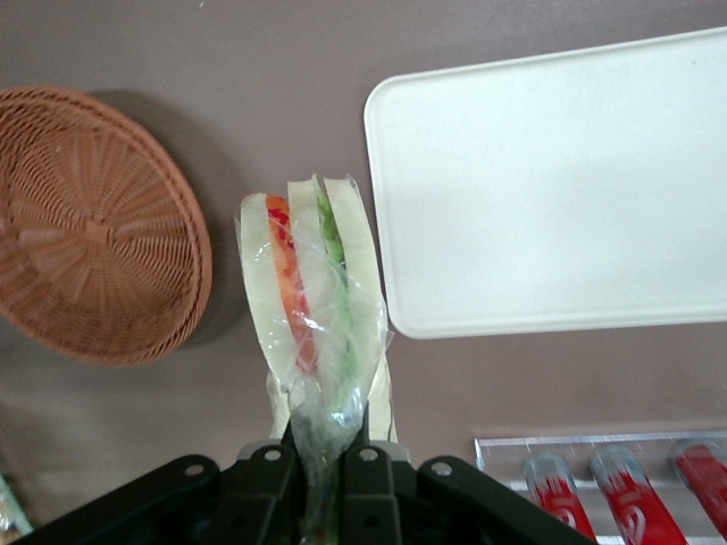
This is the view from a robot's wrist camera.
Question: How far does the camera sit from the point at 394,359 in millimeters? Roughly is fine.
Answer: Approximately 516 millimeters.

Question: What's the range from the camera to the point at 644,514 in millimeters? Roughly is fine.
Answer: About 456 millimeters.

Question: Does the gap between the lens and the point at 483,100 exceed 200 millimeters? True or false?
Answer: True

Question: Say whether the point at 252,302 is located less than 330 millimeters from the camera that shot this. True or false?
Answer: True

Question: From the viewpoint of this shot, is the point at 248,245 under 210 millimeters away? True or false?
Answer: True

